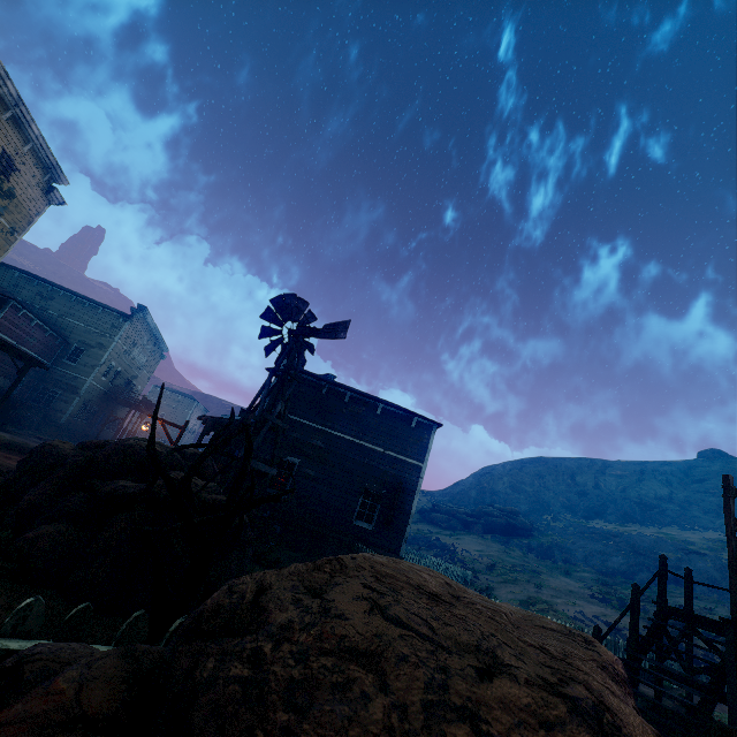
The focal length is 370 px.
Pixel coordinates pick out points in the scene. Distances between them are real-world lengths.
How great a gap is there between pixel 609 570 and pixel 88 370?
5444 centimetres

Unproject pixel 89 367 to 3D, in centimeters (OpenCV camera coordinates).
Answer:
(-2324, -5, 3067)

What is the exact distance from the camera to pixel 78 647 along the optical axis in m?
1.45

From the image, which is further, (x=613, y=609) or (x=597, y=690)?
(x=613, y=609)

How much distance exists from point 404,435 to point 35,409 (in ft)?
88.2

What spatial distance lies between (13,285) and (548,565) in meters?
57.1

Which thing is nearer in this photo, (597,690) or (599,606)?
(597,690)

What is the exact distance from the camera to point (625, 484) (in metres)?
62.3

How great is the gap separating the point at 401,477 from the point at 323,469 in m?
3.58

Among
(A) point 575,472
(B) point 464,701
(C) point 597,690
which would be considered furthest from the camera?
(A) point 575,472

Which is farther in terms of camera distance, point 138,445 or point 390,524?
point 390,524

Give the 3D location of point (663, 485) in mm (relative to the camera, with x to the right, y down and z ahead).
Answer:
(47818, 18922, 59656)

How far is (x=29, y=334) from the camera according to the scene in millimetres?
25672

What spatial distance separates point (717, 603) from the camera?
1215 inches

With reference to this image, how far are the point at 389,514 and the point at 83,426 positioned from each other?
103 feet

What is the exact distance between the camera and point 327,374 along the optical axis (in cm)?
3425

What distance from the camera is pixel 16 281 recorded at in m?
30.6

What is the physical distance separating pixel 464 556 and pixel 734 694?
35.1 metres

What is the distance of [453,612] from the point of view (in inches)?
46.3

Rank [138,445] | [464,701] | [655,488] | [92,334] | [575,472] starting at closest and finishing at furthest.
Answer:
[464,701], [138,445], [92,334], [655,488], [575,472]

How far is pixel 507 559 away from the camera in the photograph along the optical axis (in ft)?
127

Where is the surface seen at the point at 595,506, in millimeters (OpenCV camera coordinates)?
(36916, 22336, 59812)

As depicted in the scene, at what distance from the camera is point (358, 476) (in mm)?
16500
